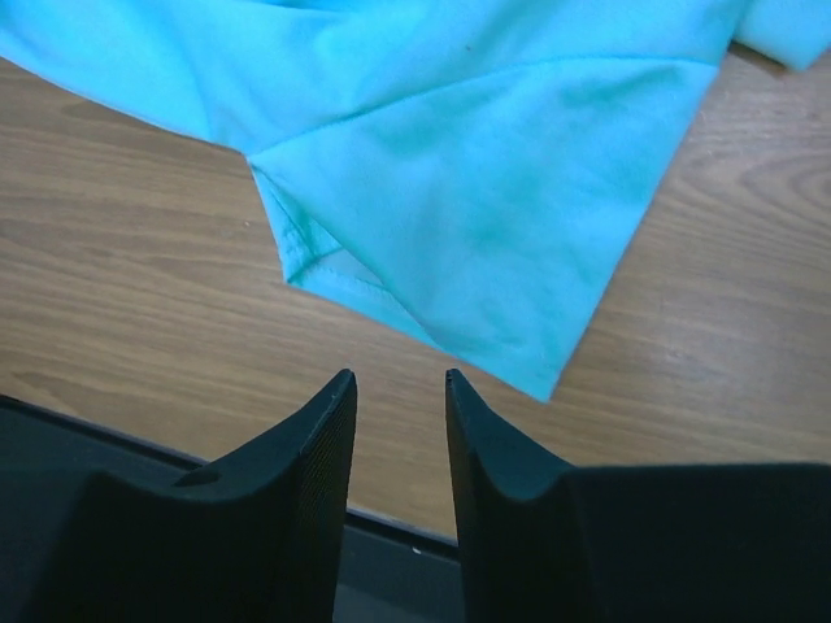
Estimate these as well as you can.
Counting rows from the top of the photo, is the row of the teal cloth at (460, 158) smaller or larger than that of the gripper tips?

smaller

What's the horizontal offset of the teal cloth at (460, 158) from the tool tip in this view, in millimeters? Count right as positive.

22

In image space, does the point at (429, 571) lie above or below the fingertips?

below

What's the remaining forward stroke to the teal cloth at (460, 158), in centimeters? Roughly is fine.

9

